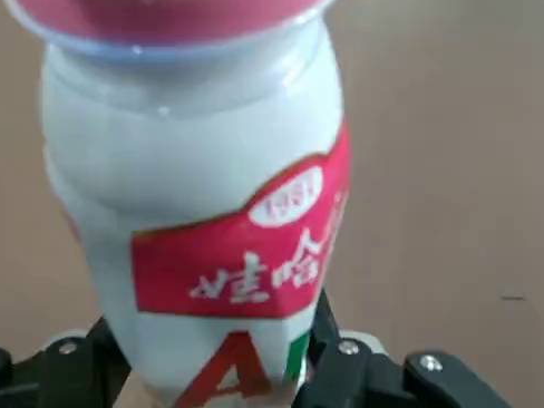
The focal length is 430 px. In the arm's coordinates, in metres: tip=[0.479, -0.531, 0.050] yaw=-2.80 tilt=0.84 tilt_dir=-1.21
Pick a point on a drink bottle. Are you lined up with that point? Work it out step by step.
Drink bottle: at (191, 147)
Spot straight below the gripper: (234, 350)
Gap right in the picture ≈ 0.005 m (measured parallel to the ground, though from here the point appears left of the landing spot)
Gap up in the picture ≈ -0.026 m (measured parallel to the ground, though from here the point appears above the landing spot)
Picture right, in the arm's axes = (cos(yaw), sin(yaw)) = (cos(-2.80), sin(-2.80)) = (-0.942, -0.335)
Picture up, in the arm's axes = (-sin(yaw), cos(yaw)) = (0.335, -0.942)
Move = gap right × picture right + gap up × picture up = 0.005 × (-0.942, -0.335) + (-0.026) × (0.335, -0.942) = (-0.013, 0.023) m
New position = tip + move = (0.479, -0.531) + (-0.013, 0.023) = (0.466, -0.508) m
Distance to move = √((-0.013)² + 0.023²) = 0.026 m
Lined up (within 0.02 m)? 0.026 ≥ 0.02, so no
